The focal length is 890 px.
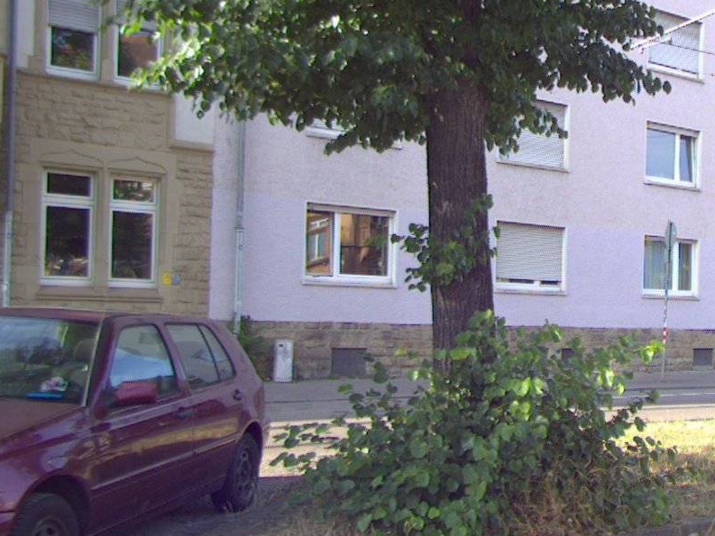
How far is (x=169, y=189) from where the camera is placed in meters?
17.5

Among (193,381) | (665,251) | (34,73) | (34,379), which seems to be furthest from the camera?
(665,251)

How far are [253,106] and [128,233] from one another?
17739 mm

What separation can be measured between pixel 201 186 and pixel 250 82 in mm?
12981

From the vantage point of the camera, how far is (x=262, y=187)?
59.6ft

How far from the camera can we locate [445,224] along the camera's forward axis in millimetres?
5656

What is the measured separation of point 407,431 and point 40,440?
1.80 meters

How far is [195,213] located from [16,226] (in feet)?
9.56

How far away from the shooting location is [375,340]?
62.6ft

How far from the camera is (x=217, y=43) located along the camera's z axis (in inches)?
192

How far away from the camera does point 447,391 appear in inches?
212

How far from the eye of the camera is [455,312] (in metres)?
5.54

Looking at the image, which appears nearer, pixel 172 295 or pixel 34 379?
pixel 34 379

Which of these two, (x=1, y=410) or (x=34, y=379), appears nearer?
(x=1, y=410)

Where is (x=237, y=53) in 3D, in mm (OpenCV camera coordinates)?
(-599, -1081, 4933)

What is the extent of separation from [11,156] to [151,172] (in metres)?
2.27

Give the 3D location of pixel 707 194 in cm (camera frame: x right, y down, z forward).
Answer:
(955, -199, 2318)

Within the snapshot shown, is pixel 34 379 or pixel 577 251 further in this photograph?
pixel 577 251

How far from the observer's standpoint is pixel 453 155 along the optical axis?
5.65 metres

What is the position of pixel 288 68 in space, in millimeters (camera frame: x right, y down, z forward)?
(-333, -986, 4790)

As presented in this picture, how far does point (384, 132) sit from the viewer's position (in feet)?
19.7

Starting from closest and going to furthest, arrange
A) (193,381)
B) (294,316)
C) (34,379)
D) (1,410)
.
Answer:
(1,410) → (34,379) → (193,381) → (294,316)

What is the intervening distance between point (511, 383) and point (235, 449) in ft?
8.96
